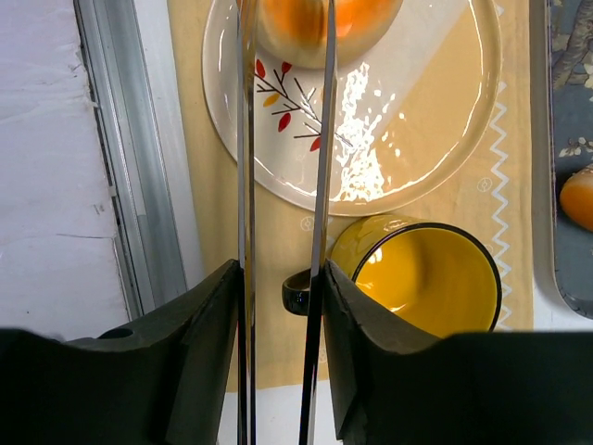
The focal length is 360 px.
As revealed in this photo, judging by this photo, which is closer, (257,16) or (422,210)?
(257,16)

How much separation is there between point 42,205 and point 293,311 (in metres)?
0.206

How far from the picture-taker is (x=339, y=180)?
26.3 centimetres

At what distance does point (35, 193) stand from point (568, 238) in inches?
15.94

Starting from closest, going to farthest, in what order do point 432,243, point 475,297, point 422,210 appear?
point 475,297, point 432,243, point 422,210

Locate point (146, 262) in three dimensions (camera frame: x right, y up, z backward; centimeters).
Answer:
(-11.5, -2.7, -27.7)

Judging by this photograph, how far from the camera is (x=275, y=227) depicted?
0.271 m

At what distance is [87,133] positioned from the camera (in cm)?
26.0

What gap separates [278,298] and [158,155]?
0.139m

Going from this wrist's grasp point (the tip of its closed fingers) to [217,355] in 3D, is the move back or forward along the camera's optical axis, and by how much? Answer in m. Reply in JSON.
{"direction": "back", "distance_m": 0.047}

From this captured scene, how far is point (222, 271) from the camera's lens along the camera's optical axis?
0.416 ft

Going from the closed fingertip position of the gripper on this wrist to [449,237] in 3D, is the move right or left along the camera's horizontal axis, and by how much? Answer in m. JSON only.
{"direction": "right", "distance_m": 0.095}

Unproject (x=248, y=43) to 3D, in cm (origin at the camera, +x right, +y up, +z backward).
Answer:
(-3.3, 12.6, -24.5)

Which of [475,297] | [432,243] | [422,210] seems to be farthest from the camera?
[422,210]

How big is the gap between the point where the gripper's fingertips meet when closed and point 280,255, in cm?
12.5

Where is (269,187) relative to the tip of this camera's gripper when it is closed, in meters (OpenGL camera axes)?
(-0.013, 0.045, -0.110)

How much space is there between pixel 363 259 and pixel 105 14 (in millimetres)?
245

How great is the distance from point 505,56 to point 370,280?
190mm

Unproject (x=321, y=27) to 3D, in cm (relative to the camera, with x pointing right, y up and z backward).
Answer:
(1.4, 11.7, -20.9)

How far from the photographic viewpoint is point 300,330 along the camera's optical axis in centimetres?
28.2

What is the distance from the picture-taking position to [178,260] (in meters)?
0.279

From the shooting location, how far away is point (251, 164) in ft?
0.849

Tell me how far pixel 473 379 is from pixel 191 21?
0.932ft

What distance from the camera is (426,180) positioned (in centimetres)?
26.6

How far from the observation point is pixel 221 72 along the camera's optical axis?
0.250 meters

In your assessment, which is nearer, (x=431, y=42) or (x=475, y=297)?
(x=475, y=297)

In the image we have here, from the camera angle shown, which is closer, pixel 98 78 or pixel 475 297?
pixel 475 297
